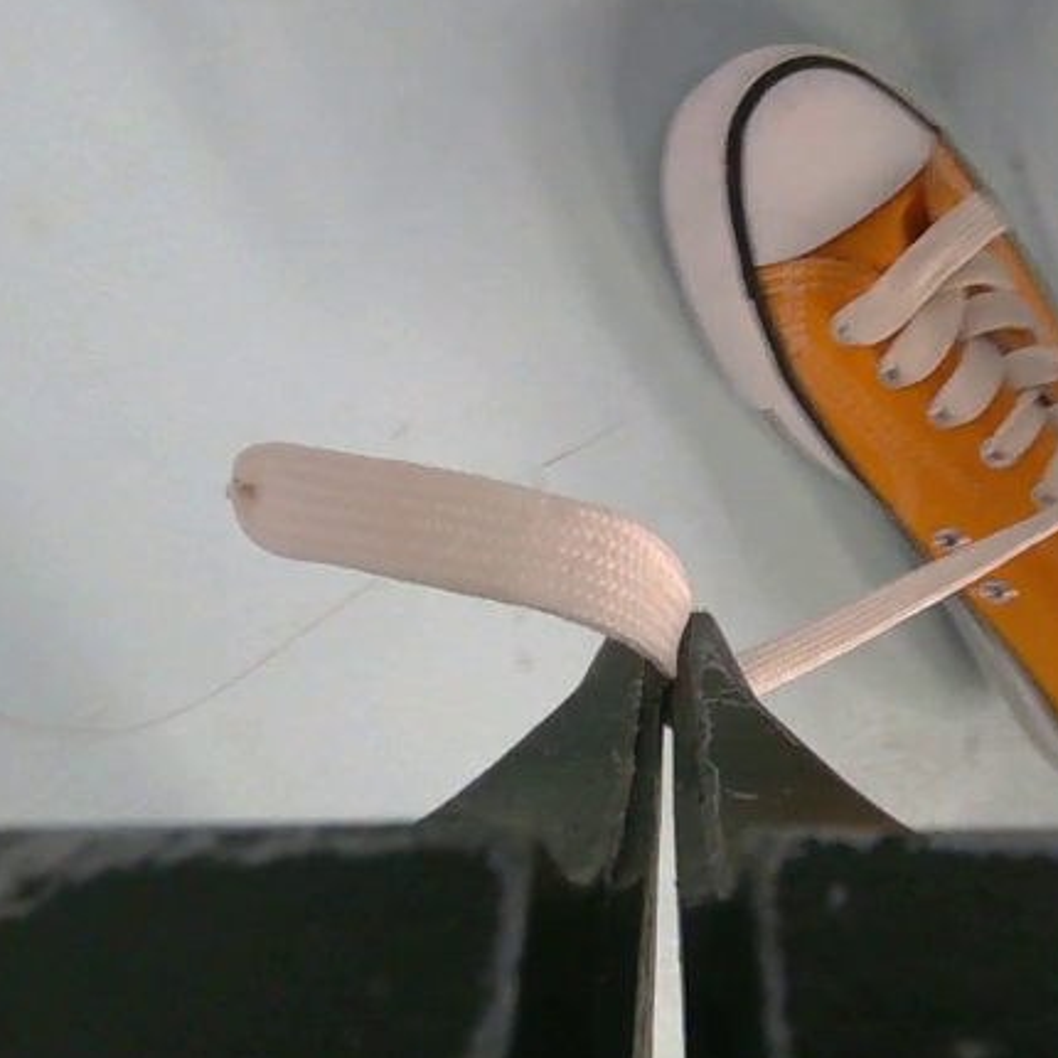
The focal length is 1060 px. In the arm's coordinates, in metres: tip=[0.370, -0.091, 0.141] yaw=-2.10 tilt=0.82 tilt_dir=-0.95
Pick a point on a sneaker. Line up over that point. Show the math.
Sneaker: pixel (918, 414)
Where the gripper would land: (461, 497)
Gap right in the picture ≈ 0.111 m
Gap up in the picture ≈ 0.021 m
Picture right, in the arm's axes = (cos(yaw), sin(yaw)) = (cos(-2.10), sin(-2.10)) = (-0.505, -0.863)
Picture up, in the arm's axes = (-sin(yaw), cos(yaw)) = (0.863, -0.505)
Move = gap right * picture right + gap up * picture up = 0.111 * (-0.505, -0.863) + 0.021 * (0.863, -0.505) = (-0.038, -0.106) m
Target = tip + move = (0.370, -0.091) + (-0.038, -0.106) = (0.332, -0.197) m
Distance to move = sqrt((-0.038)^2 + (-0.106)^2) = 0.113 m
Lined up to begin with (within 0.02 m)? 0.113 >= 0.02, so no
